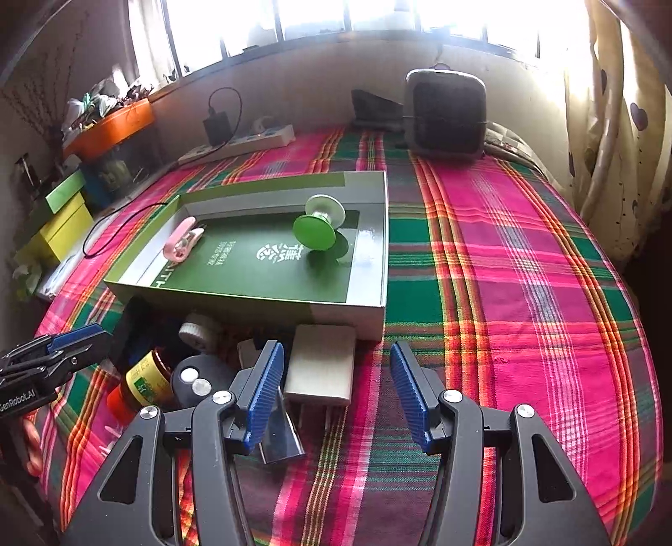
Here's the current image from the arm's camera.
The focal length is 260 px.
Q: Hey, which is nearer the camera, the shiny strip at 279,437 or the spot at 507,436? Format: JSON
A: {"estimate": "spot at 507,436"}
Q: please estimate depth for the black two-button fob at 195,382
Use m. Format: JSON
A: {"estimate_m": 0.116}
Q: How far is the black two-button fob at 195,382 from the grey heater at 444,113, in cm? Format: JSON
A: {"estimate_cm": 38.2}
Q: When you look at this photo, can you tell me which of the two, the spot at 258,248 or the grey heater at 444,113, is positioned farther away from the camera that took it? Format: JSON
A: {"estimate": "grey heater at 444,113"}
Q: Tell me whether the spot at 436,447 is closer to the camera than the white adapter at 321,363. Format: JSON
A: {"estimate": true}
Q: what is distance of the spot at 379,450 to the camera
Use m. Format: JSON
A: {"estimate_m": 0.106}
